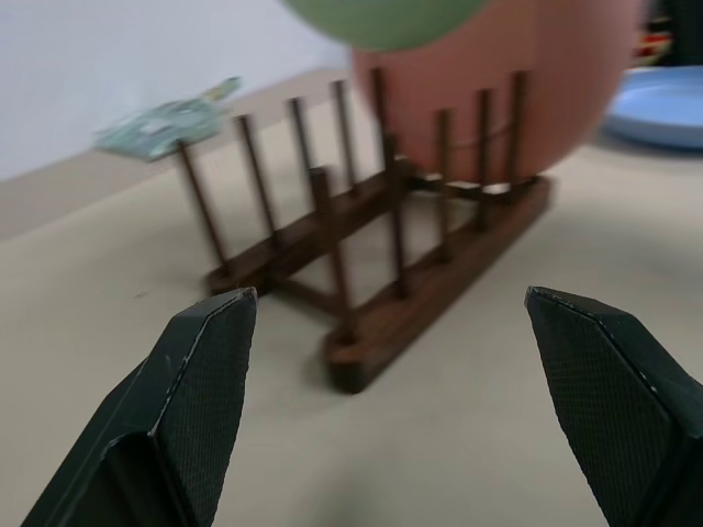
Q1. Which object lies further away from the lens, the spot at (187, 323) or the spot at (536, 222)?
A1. the spot at (536, 222)

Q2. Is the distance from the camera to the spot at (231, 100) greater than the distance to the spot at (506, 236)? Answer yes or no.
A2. yes

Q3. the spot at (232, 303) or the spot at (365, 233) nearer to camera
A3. the spot at (232, 303)

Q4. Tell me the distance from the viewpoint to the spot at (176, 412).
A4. 6.2 centimeters

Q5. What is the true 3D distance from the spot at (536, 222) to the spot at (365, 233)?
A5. 11.6 centimeters

